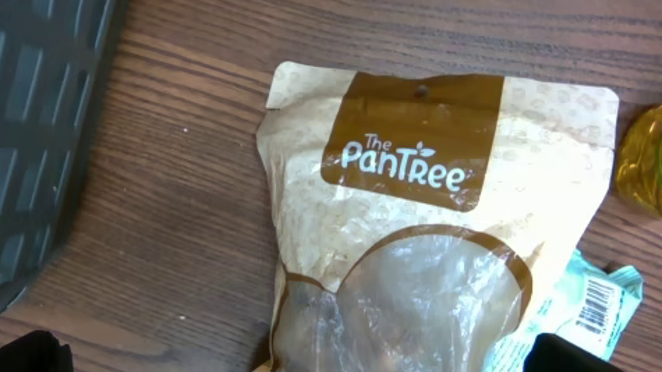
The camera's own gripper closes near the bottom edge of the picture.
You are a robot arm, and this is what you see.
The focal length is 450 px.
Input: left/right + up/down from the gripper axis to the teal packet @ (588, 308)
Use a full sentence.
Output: It's 148 millimetres to the right and 70 millimetres down in the gripper's frame.
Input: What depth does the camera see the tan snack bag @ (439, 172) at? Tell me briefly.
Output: Roughly 195 millimetres.
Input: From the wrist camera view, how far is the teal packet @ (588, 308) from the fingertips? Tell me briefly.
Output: 192 millimetres away.
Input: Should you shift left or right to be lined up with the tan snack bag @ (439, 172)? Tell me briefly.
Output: Right, as far as I can tell.
